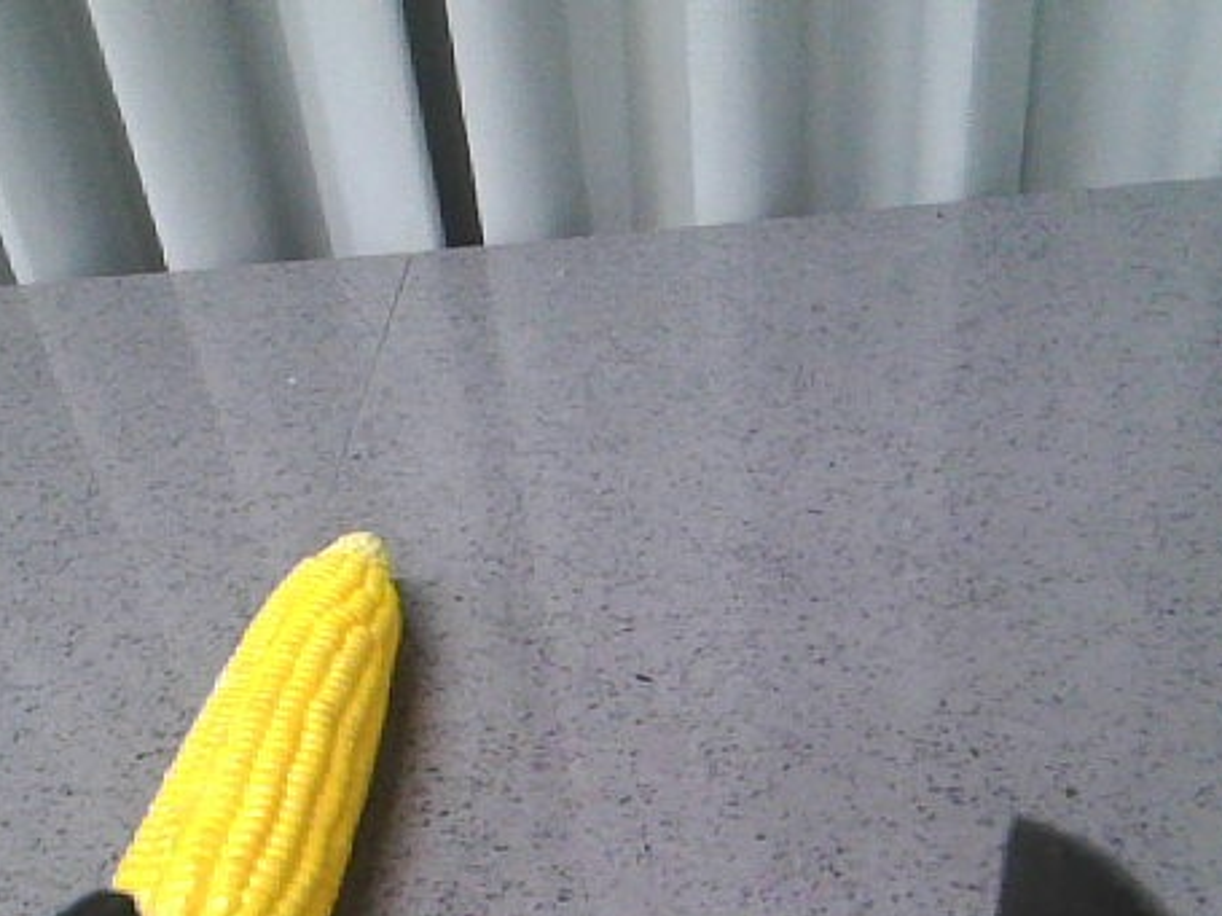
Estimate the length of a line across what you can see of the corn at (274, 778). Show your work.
Physical size ≈ 4.9 cm
Edges: (188, 733), (357, 822)
Apparent size = √((357 - 188)² + (822 - 733)²) = 191 px
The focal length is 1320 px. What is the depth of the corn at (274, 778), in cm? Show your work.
Distance from the camera = focal length · physical size / apparent size = 1320 · 4.9 / 191 = 33.9 cm
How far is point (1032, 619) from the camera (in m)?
0.41
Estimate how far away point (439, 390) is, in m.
0.58
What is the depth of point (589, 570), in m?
0.46
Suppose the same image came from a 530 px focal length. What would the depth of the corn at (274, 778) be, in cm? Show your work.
Distance from the camera = focal length · physical size / apparent size = 530 · 4.9 / 191 = 13.6 cm
